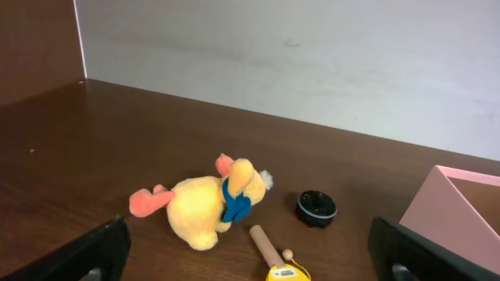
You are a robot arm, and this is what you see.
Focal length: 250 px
> Where along the depth axis is the wooden handle at 268,250, counting from the camera?
(A) 16 centimeters
(B) 28 centimeters
B
> The wooden handle at 268,250, left of the hand or right of it?
(A) right
(B) left
A
> Say whether I should move up or down, in my camera's view, to point at the wooden handle at 268,250.
(A) up
(B) down
B
> how much further does the gripper need to advance to be level with the yellow plush duck at 208,201
(A) 14 centimeters
(B) 7 centimeters
(C) 10 centimeters
A
> How far must I translate sideways so my jaws align with the yellow plush duck at 208,201?
(A) 4 centimeters to the left
(B) 4 centimeters to the right
A
